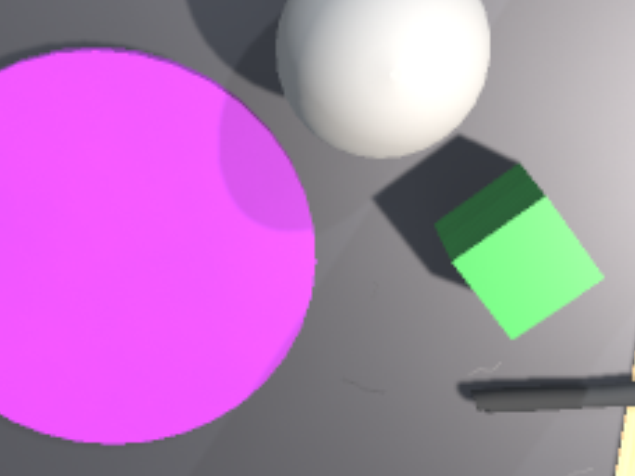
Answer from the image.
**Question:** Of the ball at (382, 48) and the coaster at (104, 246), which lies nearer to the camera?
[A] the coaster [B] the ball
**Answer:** [B]

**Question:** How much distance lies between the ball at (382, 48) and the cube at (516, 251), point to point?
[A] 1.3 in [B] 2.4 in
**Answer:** [B]

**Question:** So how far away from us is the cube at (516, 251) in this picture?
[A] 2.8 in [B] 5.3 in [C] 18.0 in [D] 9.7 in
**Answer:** [D]

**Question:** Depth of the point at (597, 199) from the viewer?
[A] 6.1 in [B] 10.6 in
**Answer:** [B]

